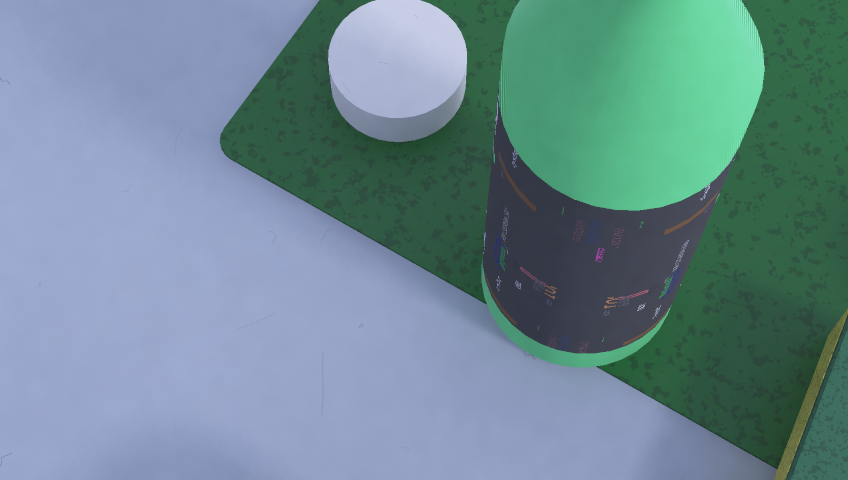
Does the cap located at <397, 69> appear deeper in the image than the point at <846, 475>?
A. No
B. Yes
B
Does the point at <622, 307> or the point at <615, 125> sit farther from the camera?
A. the point at <622, 307>
B. the point at <615, 125>
A
Say whether the point at <581, 303> sits closer to the lens than the point at <462, 141> does.
A. Yes
B. No
A
depth from camera for the point at <729, 212>
A. 28.1 cm
B. 55.6 cm
B
Tell me the distance from the camera to the point at <407, 184>.
A. 56.0 cm
B. 36.3 cm
C. 23.5 cm
D. 86.4 cm
A
